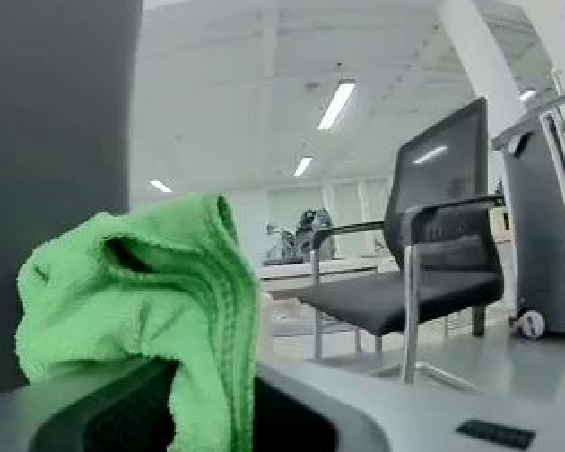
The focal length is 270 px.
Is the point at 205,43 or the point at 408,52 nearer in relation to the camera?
the point at 205,43

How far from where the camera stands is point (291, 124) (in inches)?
173.80

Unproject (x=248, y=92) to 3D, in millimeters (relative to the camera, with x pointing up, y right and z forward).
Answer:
(1709, -363, 3261)

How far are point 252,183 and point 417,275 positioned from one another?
5.975m

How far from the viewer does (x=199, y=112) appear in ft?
11.389

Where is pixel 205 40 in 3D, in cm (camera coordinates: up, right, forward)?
(177.9, -62.7, 219.8)

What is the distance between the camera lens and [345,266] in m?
1.480

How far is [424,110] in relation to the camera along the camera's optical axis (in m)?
4.618

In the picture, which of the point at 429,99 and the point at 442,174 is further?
the point at 429,99

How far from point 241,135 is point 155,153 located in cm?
160.5

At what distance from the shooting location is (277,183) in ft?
21.932

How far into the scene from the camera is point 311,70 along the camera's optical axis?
307.0 cm

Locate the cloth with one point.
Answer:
(144,302)

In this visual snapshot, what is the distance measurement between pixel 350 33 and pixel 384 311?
2912 millimetres

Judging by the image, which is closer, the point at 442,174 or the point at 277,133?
the point at 442,174

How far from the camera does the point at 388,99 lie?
4078mm

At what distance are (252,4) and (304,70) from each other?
4.712ft

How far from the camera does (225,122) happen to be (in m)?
3.936
